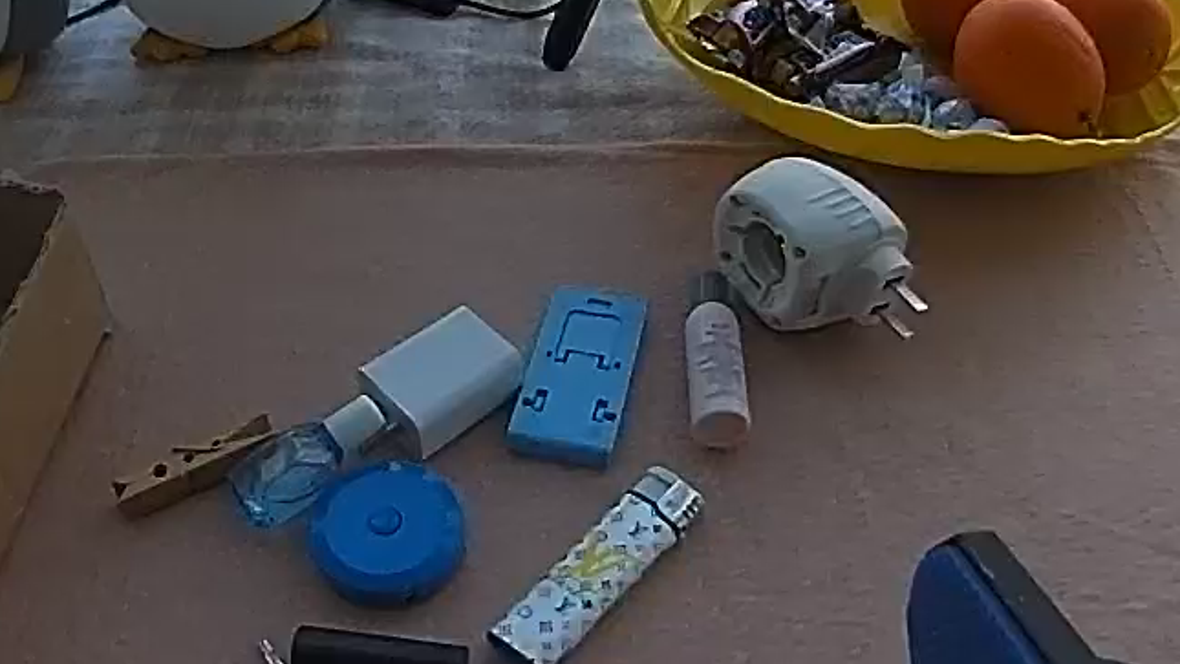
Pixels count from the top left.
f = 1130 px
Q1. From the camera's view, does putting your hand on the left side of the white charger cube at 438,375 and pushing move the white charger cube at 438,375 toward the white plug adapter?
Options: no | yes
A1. yes

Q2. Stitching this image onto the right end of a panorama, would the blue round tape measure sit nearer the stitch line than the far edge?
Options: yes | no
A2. yes

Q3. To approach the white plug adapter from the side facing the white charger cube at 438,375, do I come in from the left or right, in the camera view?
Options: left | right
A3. left

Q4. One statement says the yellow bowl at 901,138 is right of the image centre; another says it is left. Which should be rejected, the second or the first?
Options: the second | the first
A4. the second

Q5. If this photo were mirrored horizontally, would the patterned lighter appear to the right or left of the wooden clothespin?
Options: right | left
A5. left

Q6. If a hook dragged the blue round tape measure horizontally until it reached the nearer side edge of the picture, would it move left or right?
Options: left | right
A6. left

